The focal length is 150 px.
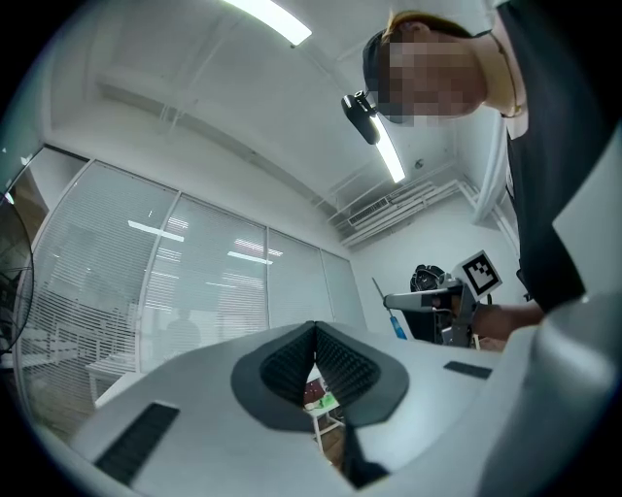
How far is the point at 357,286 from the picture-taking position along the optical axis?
308.8cm

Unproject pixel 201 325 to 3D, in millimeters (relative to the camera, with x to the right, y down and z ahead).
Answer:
(-848, 602, 888)

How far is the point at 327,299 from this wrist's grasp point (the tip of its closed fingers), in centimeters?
217.2

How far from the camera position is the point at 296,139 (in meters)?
1.839

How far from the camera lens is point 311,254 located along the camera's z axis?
232.2 centimetres

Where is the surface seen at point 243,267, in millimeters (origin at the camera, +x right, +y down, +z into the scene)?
(-691, 200, 1387)

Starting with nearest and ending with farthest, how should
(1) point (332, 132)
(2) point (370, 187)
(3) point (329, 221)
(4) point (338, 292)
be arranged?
(1) point (332, 132), (4) point (338, 292), (2) point (370, 187), (3) point (329, 221)

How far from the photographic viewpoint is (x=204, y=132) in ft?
4.819

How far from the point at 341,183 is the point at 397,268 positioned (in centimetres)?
201.6

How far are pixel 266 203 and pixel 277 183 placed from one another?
0.627 meters

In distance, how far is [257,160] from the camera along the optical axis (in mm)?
2072

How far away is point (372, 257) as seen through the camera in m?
3.110

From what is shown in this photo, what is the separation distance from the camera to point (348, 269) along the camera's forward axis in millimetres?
3114

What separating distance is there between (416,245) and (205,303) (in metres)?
3.418

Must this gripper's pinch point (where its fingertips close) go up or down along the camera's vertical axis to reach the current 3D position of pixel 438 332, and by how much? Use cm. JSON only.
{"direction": "down", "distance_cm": 8.1}

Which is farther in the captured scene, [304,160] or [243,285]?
[304,160]

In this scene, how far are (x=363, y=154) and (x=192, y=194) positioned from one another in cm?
248.1

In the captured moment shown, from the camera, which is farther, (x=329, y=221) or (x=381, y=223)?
(x=329, y=221)

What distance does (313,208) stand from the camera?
301.4 centimetres

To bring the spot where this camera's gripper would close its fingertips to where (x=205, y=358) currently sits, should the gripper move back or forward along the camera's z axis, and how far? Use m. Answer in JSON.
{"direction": "back", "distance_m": 0.052}

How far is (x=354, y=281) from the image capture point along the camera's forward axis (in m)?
3.085

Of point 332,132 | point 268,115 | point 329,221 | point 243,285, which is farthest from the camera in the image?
point 329,221

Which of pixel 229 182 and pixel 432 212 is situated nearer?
pixel 229 182

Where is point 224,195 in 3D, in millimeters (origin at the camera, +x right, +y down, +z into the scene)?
(-1018, -609, 1511)

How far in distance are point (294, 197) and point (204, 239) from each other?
6.016 ft

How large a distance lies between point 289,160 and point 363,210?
5.457 feet

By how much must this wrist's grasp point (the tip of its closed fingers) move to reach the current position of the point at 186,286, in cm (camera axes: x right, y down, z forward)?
(-99.6, 25.5, 80.9)
